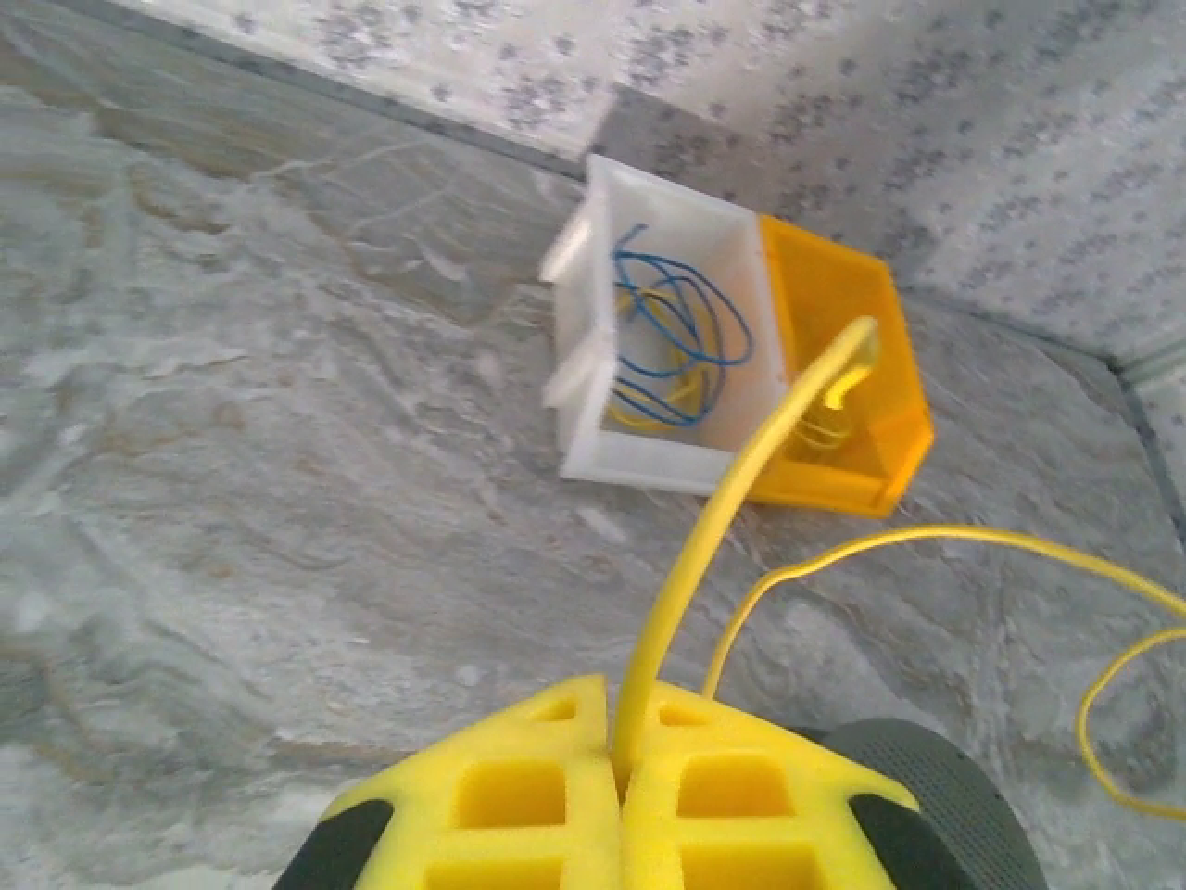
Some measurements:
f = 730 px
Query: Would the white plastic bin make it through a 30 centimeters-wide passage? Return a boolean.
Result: True
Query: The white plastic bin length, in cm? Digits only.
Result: 18.7
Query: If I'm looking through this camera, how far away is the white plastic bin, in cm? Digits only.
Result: 46.6
